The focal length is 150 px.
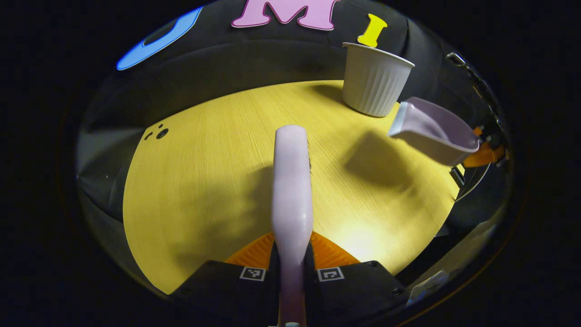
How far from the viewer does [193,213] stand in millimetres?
191

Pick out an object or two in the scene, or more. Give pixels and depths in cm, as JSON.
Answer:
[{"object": "pale lilac plastic broom", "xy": [292, 181], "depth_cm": 12.2}]

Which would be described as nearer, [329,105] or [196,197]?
[196,197]

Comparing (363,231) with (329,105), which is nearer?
(363,231)

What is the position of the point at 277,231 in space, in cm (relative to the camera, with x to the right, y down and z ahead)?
(-1.0, 6.0, 10.6)

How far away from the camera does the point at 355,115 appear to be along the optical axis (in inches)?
14.60

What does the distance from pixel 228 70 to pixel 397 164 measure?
22.99 inches

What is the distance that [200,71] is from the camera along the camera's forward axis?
1.005 ft

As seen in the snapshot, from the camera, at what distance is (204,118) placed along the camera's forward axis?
0.35 metres

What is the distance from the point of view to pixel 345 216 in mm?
200

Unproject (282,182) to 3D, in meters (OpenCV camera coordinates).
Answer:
(-0.006, 0.015, 0.122)

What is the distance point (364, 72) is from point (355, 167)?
0.919 feet

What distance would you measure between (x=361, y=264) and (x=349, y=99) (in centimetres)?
45.4

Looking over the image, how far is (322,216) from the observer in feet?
0.66

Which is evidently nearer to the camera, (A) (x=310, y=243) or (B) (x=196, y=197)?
(A) (x=310, y=243)

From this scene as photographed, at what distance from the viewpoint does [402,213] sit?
0.646 feet

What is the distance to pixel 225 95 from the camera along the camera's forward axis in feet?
1.43

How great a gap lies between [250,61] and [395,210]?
2.001 ft
